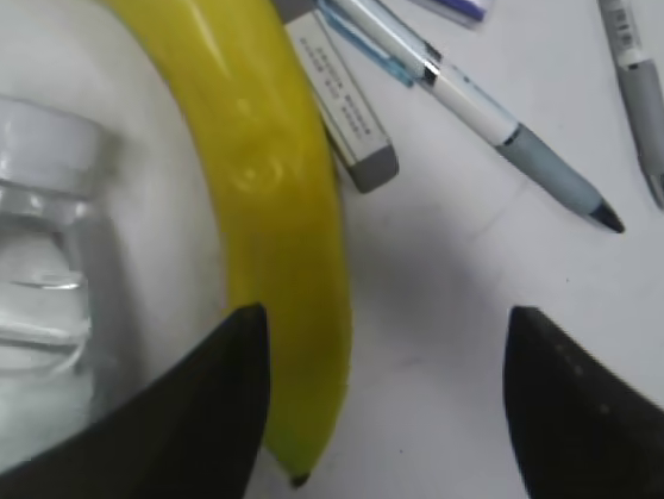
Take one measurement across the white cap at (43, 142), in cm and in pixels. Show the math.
Actual size: about 1.9 cm
Edges: (35, 187), (50, 109)
Size in pixels = sqrt((50 - 35)^2 + (187 - 109)^2) = 79 px
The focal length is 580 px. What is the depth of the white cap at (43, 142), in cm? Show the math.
Depth = focal length * actual size / size in pixels = 580 * 1.9 / 79 = 13.9 cm
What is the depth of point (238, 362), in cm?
9.7
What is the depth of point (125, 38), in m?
0.170
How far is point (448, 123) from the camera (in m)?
0.196
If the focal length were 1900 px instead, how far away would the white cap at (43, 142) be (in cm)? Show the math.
Depth = focal length * actual size / size in pixels = 1900 * 1.9 / 79 = 45.7 cm
